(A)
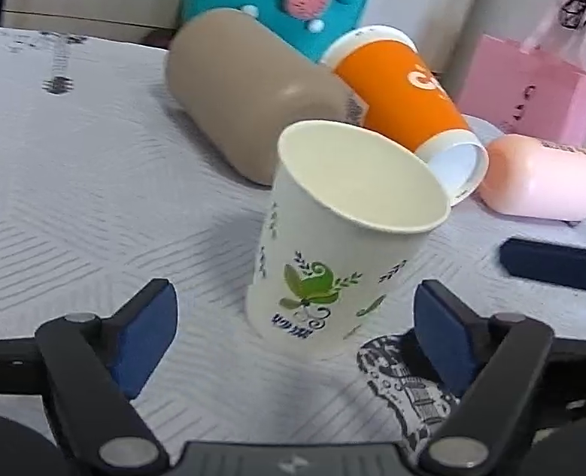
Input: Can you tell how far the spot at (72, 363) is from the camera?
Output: About 84 mm
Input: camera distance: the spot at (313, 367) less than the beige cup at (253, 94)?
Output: Yes
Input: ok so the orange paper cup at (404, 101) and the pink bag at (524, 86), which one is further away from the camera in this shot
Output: The pink bag
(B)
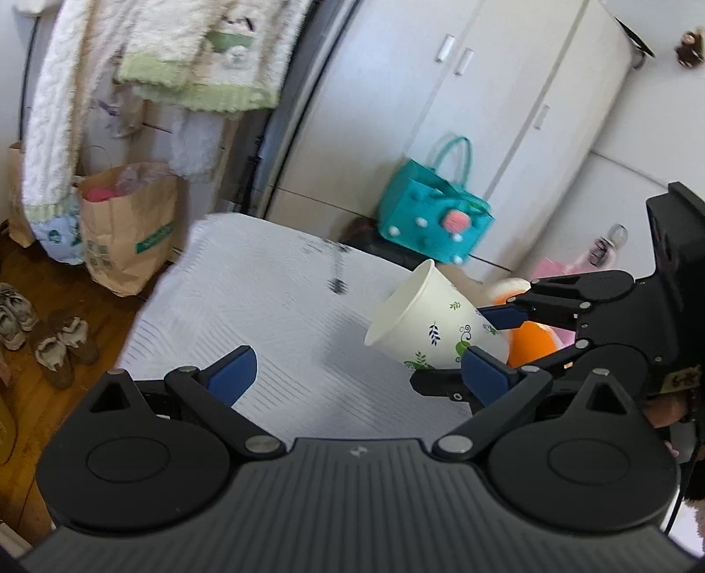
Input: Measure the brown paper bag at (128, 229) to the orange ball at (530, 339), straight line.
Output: About 904 mm
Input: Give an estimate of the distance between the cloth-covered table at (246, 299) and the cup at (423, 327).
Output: About 156 mm
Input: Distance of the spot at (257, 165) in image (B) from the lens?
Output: About 1125 mm
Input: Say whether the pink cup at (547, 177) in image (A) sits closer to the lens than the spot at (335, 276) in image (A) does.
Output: No
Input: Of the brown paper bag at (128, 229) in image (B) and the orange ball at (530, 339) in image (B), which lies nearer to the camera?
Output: The orange ball
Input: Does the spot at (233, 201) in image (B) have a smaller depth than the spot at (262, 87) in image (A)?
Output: No
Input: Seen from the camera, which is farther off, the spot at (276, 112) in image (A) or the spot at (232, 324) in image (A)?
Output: The spot at (276, 112) in image (A)
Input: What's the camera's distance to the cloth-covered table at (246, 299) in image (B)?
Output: About 266 mm
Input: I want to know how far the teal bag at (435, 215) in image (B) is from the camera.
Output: About 844 mm
